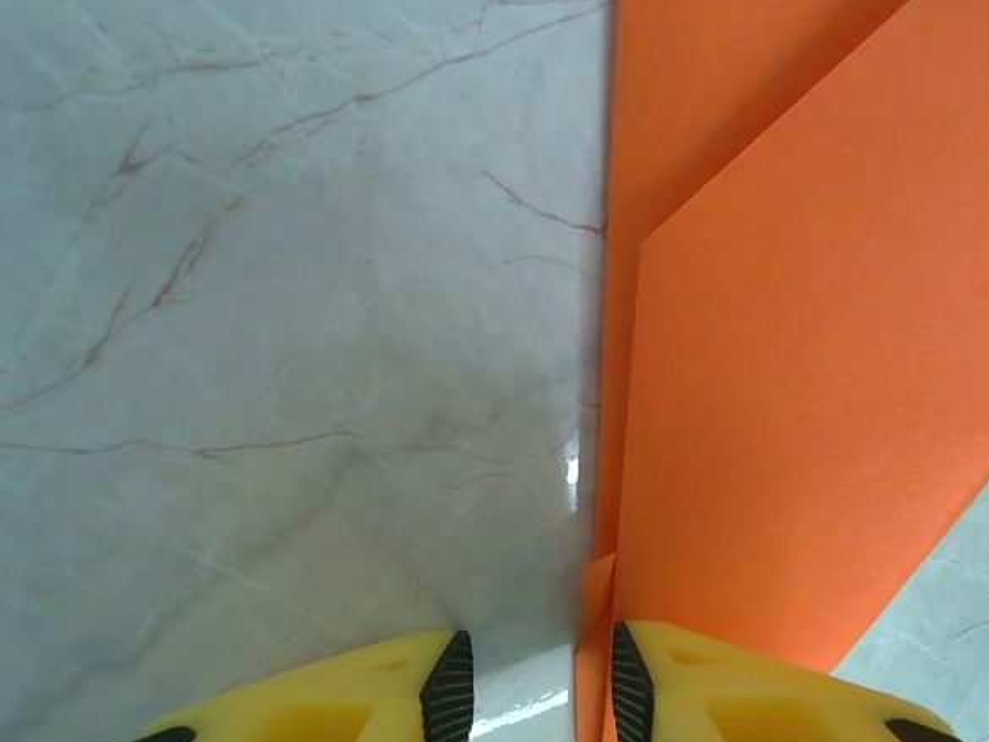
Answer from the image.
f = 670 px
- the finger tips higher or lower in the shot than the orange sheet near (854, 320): lower
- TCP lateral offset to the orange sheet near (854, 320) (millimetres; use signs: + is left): -48
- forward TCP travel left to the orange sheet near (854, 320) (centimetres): 2.7
